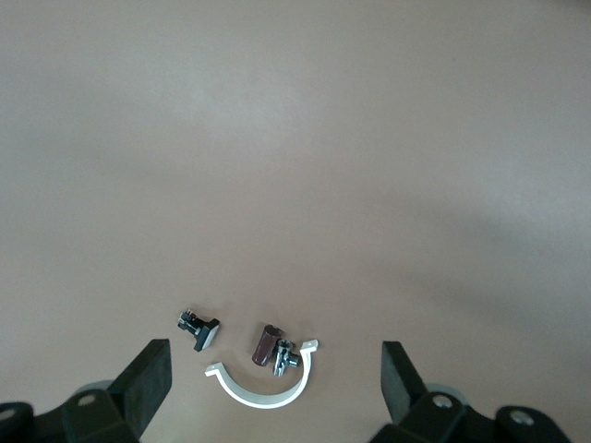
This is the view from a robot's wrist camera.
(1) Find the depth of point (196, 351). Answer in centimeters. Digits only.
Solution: 58.1
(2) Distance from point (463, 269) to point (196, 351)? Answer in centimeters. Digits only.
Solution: 43.6
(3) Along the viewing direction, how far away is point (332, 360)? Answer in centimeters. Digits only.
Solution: 58.2
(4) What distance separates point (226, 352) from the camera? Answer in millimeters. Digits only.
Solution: 607
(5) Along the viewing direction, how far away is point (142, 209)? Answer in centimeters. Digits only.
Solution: 57.8
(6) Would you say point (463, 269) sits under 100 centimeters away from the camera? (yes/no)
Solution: Yes.
